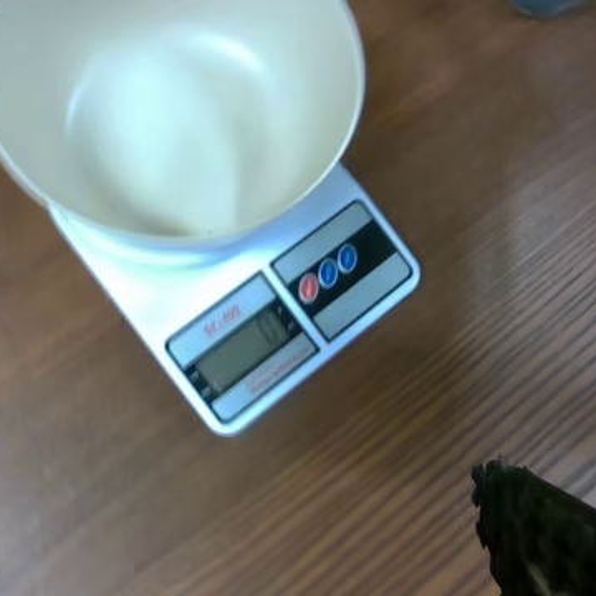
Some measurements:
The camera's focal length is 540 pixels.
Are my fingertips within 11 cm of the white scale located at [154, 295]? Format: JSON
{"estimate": false}
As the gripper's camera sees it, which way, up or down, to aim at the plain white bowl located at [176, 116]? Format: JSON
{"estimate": "up"}
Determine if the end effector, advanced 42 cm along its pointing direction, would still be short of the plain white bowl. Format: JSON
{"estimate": false}
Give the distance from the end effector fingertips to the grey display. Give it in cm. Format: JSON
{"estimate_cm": 19.8}
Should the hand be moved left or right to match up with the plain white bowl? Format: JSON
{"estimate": "left"}
